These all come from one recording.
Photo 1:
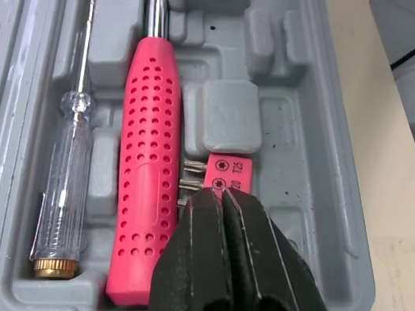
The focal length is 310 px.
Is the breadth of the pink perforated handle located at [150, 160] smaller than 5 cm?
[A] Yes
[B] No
A
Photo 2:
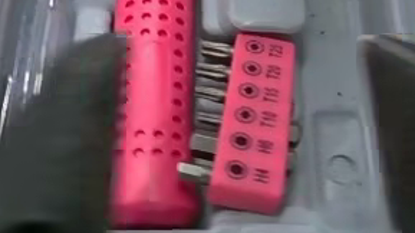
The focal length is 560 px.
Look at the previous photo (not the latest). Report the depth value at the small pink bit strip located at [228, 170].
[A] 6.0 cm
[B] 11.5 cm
B
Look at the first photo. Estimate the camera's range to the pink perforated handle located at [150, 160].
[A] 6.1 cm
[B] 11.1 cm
B
